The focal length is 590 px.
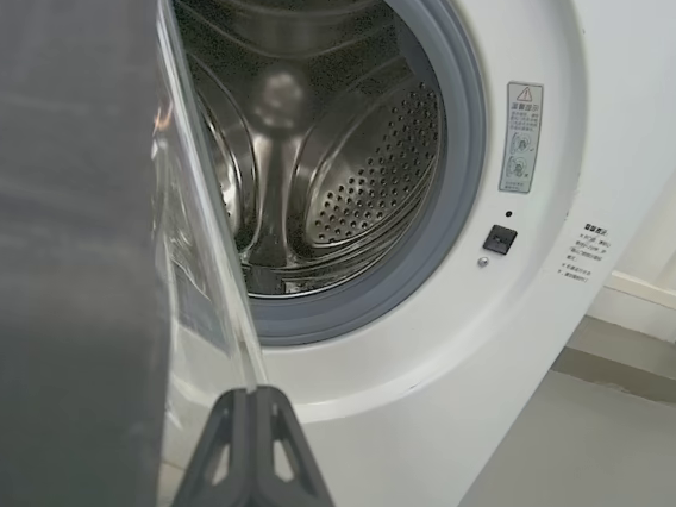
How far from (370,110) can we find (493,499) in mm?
578

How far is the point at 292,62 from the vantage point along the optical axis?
649mm

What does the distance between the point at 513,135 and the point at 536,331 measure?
162 mm

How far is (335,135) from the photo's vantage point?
28.03 inches

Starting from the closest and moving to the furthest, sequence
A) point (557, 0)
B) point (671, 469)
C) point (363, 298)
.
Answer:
point (557, 0), point (363, 298), point (671, 469)

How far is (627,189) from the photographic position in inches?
17.89

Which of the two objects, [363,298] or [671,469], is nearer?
[363,298]

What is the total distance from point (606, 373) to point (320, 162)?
0.953 meters

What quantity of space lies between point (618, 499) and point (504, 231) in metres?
0.724

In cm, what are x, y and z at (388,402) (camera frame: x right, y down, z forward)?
(4.4, 13.3, 52.3)

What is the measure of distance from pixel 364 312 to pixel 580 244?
0.559 feet

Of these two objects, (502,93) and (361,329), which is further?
(361,329)

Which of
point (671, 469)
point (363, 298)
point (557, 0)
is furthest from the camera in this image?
point (671, 469)

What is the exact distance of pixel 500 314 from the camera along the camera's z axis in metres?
0.493

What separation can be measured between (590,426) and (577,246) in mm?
800

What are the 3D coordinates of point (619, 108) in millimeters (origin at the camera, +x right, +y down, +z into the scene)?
(189, -97, 430)

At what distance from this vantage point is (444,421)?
536mm

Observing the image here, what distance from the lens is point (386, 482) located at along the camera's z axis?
567 mm

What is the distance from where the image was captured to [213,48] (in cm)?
61.1

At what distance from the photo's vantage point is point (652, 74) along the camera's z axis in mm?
422

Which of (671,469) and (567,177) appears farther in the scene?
(671,469)

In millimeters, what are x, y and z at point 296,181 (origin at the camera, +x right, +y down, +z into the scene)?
(-51, -86, 731)

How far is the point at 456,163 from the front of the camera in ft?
1.465
